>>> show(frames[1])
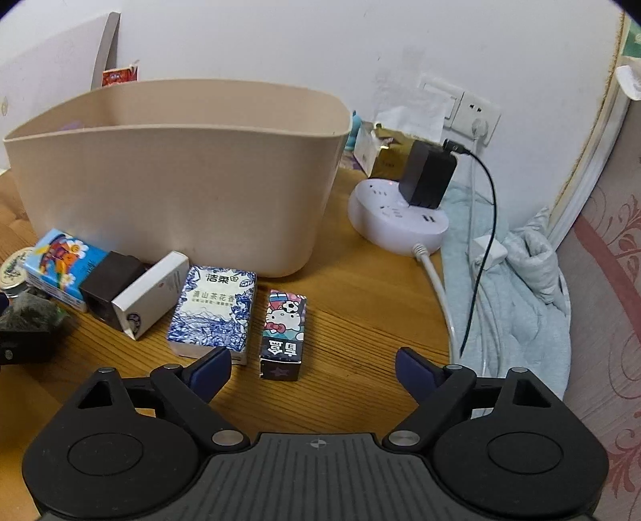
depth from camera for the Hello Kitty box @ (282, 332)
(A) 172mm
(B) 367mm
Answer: A
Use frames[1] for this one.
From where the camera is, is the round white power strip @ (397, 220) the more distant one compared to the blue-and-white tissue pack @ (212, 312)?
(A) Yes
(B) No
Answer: A
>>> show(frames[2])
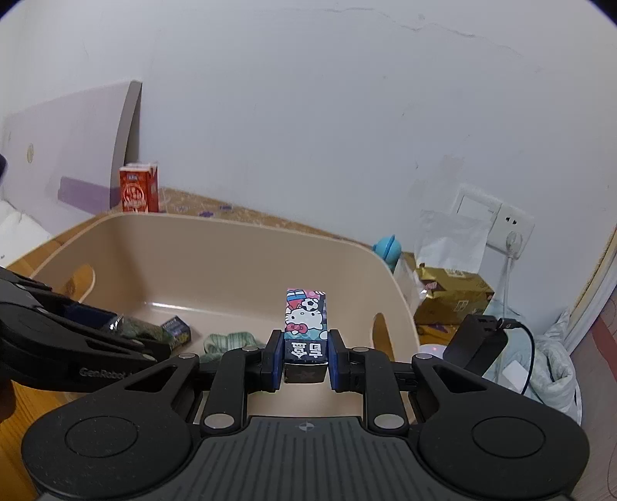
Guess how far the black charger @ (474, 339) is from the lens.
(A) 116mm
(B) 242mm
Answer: B
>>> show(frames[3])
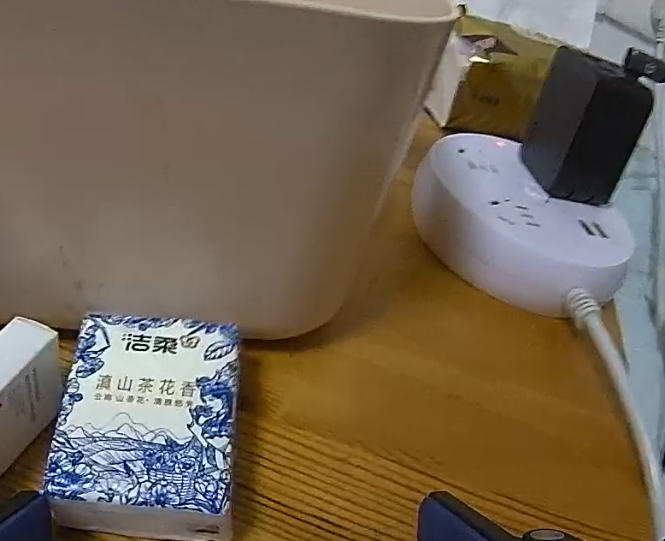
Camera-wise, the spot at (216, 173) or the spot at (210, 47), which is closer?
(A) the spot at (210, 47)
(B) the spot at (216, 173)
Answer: A
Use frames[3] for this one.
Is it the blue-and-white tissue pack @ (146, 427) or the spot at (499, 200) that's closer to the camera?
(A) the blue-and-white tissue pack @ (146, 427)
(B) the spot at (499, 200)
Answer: A
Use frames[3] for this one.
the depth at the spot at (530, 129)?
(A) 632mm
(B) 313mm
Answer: B
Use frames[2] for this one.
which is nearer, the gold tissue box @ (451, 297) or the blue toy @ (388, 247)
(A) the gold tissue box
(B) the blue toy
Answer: A
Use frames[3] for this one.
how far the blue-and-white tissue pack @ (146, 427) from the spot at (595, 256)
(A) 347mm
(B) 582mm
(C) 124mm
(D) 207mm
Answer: D
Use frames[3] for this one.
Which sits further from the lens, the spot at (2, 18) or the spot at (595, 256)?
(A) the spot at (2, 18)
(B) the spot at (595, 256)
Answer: B
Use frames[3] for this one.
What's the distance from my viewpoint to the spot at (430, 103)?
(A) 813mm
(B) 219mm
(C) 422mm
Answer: C
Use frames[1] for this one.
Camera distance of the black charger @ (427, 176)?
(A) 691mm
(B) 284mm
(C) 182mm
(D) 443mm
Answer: B
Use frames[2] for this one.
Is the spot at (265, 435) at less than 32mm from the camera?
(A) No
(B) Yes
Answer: A
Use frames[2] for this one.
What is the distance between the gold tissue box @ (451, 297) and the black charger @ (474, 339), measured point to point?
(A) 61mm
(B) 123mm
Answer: B
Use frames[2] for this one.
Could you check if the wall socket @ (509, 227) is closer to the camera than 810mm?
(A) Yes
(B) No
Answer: A
